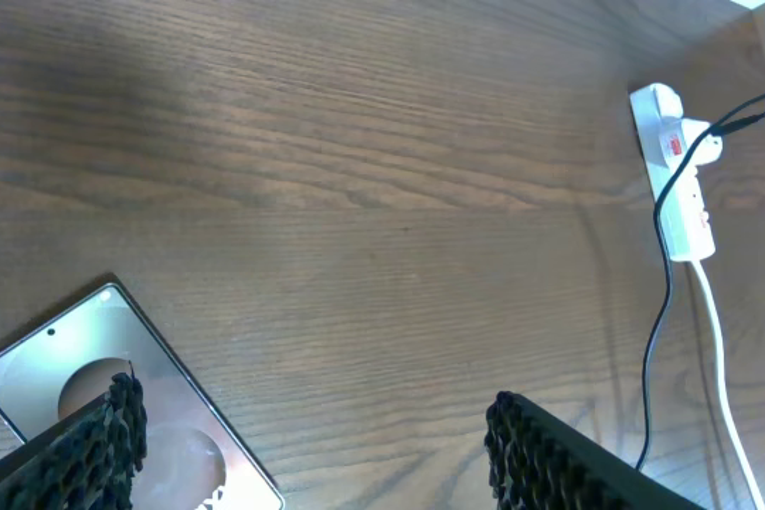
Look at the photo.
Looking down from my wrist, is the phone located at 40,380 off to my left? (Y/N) Y
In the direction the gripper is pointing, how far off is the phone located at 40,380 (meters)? 0.103
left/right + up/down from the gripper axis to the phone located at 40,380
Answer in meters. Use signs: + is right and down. -0.139, 0.082
